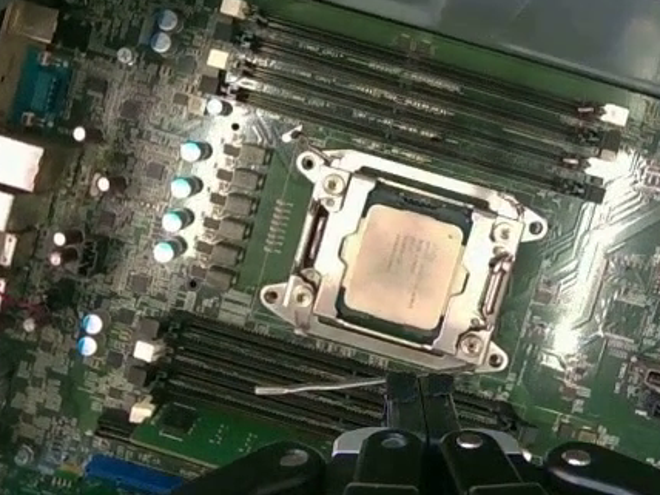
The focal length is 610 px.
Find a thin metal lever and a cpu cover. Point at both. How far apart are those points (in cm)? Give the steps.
Thin metal lever: at (321, 387), depth ≈ 24.4 cm
Cpu cover: at (492, 276), depth ≈ 23.9 cm
Gap in the image plane ≈ 8.1 cm
Depth gap = 24.4 - 23.9 = 0.5 cm
Straight-line distance = √(gap in the image plane² + depth gap²) = √(8.1² + 0.5²) = 8.1 cm
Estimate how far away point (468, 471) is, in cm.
10.3
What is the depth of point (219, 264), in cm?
24.6
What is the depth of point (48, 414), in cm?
25.1
